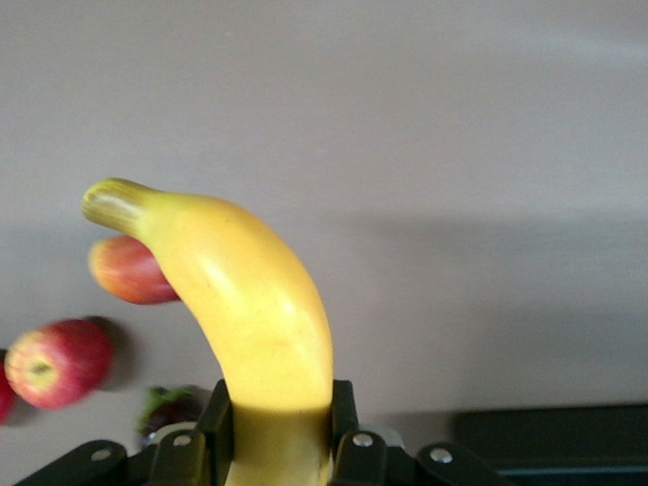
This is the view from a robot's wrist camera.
Looking at this photo, what's the depth of the point at (570, 408)?
=> Approximately 36.6 centimetres.
How far away from the viewer does the point at (190, 41) sit?
=> Approximately 37.8 centimetres.
If I drew a straight line from the point at (190, 41) to the point at (131, 351), how long would it be?
=> Approximately 27.9 centimetres.
Measure the straight-line distance from the point at (281, 56) to the point at (39, 101).
=> Approximately 22.5 centimetres.
Estimate the true distance between the point at (541, 351) and the point at (570, 408).
=> Approximately 5.5 centimetres.
camera to the point at (541, 351) distance pls
=> Approximately 36.3 centimetres.
How far off is the point at (281, 56) from whoever took this picture?
=> Approximately 37.1 centimetres.
